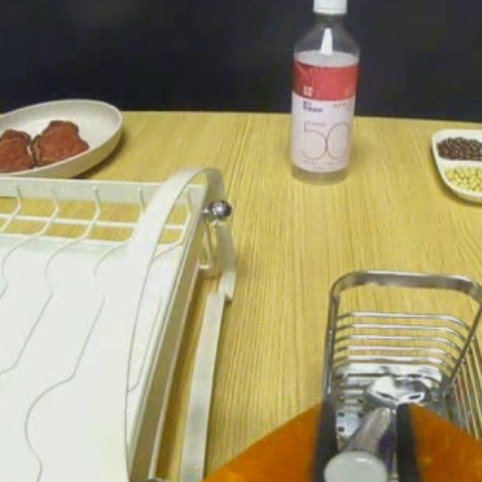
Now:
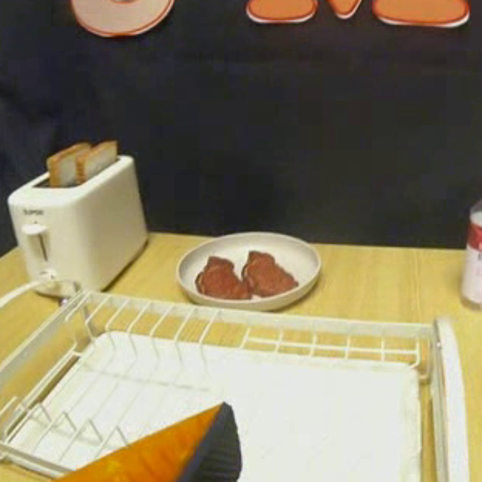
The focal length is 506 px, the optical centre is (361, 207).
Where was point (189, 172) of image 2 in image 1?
[17, 51]
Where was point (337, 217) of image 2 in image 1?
[168, 82]
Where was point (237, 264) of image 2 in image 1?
[31, 136]
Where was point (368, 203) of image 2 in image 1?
[201, 71]
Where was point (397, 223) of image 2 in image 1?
[236, 94]
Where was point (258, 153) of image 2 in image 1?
[80, 21]
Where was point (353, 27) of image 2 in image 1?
out of view
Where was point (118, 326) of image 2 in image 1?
out of view
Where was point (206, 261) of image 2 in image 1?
out of view
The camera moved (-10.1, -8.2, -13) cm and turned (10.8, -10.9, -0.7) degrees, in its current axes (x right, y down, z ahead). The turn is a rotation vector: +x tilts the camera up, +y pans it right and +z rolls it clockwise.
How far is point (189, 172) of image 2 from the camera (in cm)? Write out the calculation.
In image 1: (17, 51)
Lens distortion: too large to triangulate
Estimated depth ≈ 87.0 cm
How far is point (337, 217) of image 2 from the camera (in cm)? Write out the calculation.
In image 1: (168, 82)
Lens distortion: too large to triangulate
Estimated depth ≈ 86.4 cm
